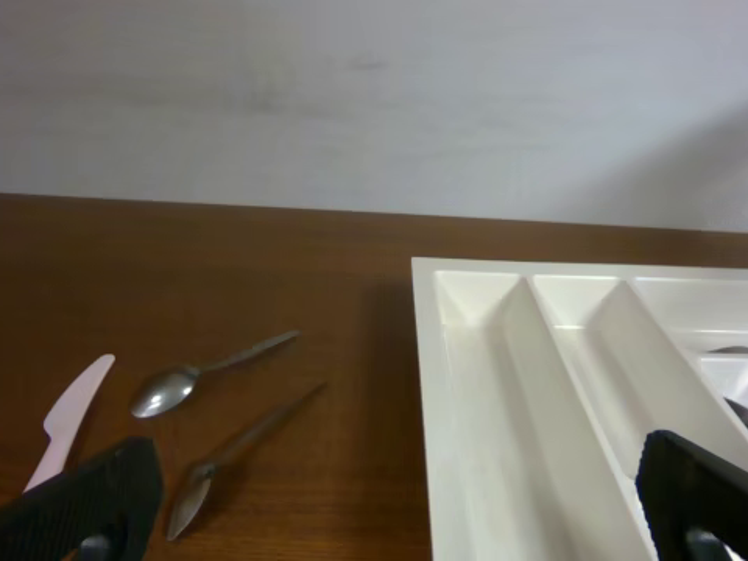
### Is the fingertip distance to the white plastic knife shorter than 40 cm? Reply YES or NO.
YES

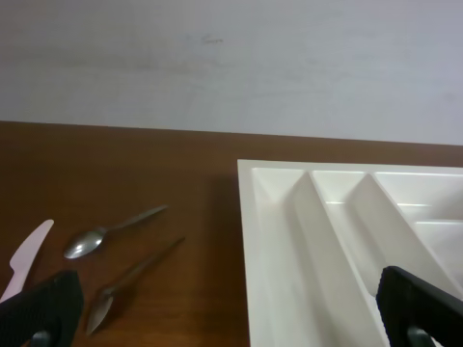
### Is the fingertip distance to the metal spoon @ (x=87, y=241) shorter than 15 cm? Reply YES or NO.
NO

